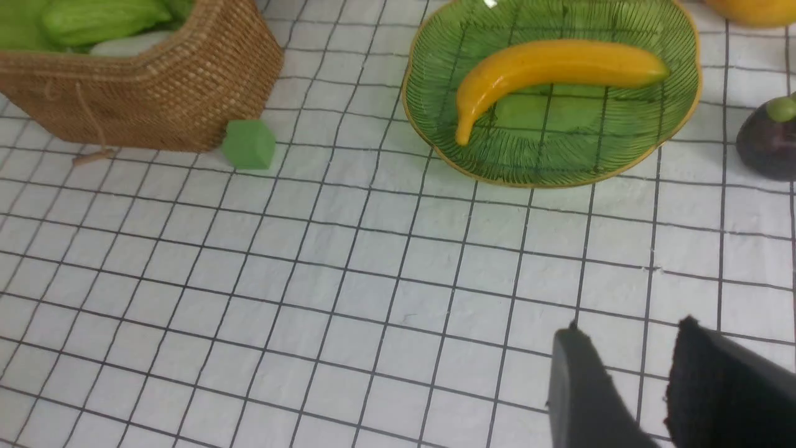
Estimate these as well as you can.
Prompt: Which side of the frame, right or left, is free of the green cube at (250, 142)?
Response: right

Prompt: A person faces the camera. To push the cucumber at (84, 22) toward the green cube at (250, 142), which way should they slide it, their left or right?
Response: left

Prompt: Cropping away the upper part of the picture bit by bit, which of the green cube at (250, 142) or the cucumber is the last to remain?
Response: the green cube

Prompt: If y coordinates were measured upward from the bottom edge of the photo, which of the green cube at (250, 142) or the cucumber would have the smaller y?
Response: the green cube

